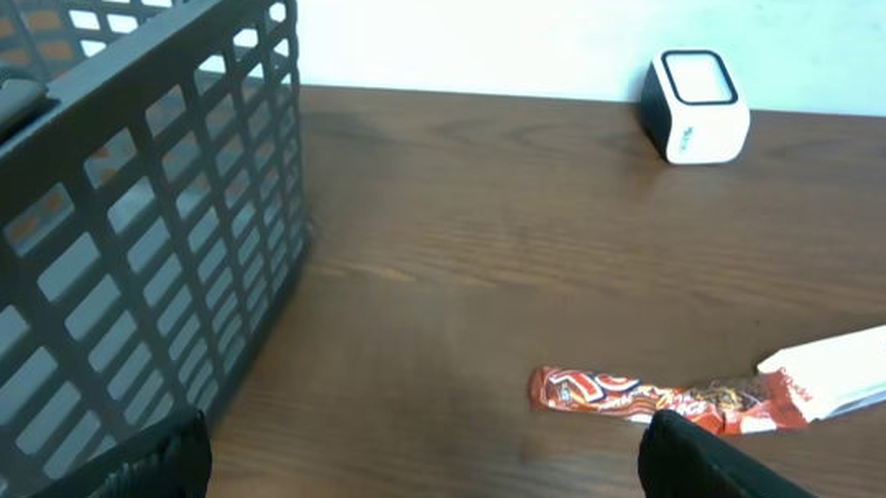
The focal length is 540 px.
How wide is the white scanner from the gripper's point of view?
12.0 centimetres
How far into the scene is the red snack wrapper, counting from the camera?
I'd estimate 36.9 centimetres.
